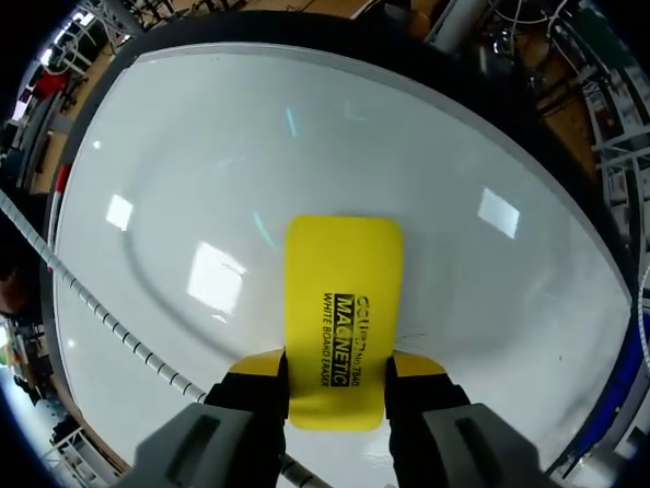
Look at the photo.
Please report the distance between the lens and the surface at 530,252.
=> 113 millimetres
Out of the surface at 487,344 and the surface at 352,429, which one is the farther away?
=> the surface at 487,344
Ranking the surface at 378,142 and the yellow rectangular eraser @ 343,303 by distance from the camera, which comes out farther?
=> the surface at 378,142
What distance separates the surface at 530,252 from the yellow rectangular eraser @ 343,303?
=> 139 millimetres
